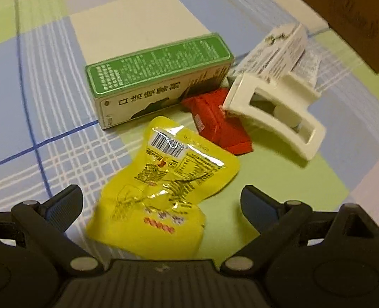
Q1. Report the point-to-point distance between the red packet seen at column 218, row 121 and the pouch seen at column 165, row 190.
A1. 70 mm.

Q2. How far back from the lens is the spot at column 355, row 47?
A2. 313 mm.

Q3. nearer the camera? the red packet seen at column 218, row 121 or the pouch seen at column 165, row 190
A3. The pouch.

